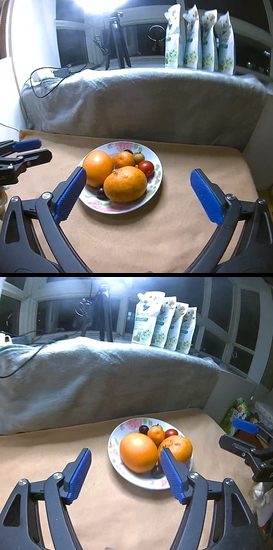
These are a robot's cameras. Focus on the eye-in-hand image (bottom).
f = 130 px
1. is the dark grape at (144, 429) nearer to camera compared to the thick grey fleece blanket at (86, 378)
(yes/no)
no
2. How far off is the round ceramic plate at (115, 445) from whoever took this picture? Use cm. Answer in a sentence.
Seen from the camera, the round ceramic plate at (115, 445) lies at a depth of 24.6cm.
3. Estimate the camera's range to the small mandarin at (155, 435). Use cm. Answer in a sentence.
The small mandarin at (155, 435) is at a depth of 25.3cm.
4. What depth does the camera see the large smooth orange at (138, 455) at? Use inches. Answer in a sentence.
The range from the camera to the large smooth orange at (138, 455) is 7.9in.
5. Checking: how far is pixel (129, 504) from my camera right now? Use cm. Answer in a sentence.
From where the picture was taken, pixel (129, 504) is about 17.6cm away.
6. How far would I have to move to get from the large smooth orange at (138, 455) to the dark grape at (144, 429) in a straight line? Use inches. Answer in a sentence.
The Euclidean distance from the large smooth orange at (138, 455) to the dark grape at (144, 429) measures 3.8in.
